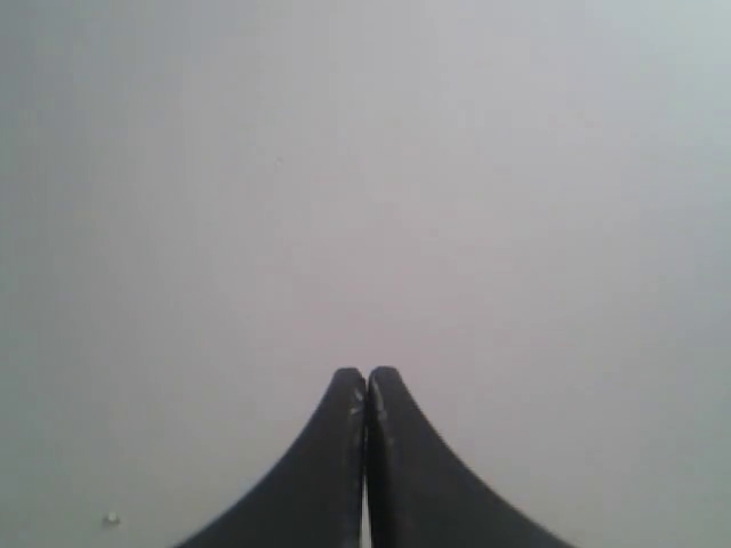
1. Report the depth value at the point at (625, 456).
About 25.0 inches
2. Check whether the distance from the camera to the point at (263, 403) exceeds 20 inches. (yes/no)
Yes
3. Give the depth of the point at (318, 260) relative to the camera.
About 24.8 inches
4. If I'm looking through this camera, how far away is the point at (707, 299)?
About 23.7 inches
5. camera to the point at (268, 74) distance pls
About 23.6 inches
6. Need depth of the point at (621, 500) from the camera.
About 25.4 inches
